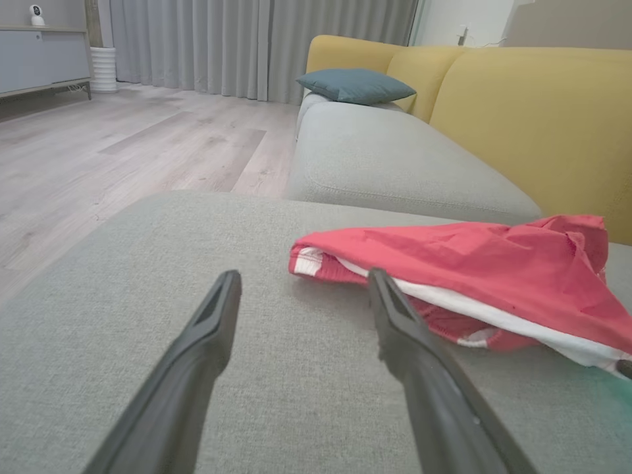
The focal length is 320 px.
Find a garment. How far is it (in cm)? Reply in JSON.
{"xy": [473, 263], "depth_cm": 28.7}
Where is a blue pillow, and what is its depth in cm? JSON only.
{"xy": [355, 86], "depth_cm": 159.3}
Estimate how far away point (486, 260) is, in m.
0.29
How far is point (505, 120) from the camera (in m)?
0.95
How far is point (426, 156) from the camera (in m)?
0.81
